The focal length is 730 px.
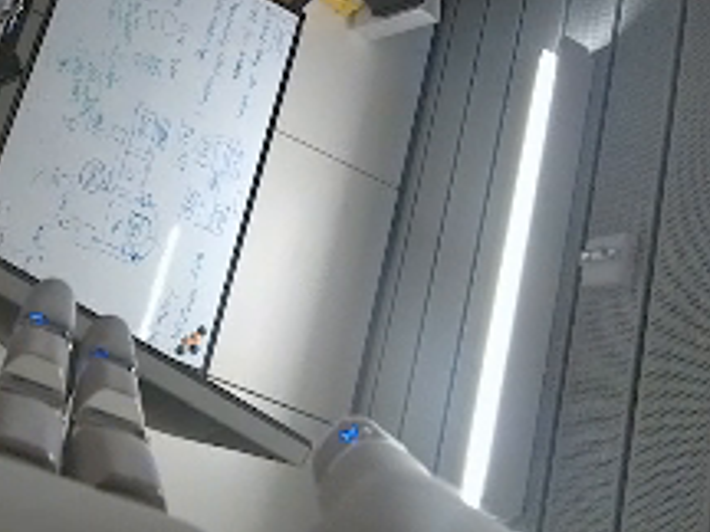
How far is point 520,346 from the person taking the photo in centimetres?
204.3

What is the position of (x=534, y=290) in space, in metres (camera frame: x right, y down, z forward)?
(0.427, 0.061, 2.092)

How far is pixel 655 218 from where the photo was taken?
1.941 m

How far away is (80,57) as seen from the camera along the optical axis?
206.3cm

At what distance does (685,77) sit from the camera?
2014 millimetres

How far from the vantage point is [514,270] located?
6.798ft

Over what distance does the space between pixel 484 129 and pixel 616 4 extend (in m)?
0.496

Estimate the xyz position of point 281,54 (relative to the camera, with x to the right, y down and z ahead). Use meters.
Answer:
(-0.265, -0.654, 2.464)

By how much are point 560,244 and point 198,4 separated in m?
1.260

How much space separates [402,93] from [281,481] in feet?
4.739

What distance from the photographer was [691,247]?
1839 mm

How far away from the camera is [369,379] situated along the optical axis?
2.669 metres

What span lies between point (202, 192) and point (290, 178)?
501 mm

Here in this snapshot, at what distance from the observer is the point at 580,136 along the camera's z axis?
2.261 m

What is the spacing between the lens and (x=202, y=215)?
222.0cm

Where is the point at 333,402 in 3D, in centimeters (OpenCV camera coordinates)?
(-10.0, 45.1, 266.2)

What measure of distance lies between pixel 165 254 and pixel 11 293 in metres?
1.618

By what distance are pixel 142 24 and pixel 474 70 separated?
3.914 feet
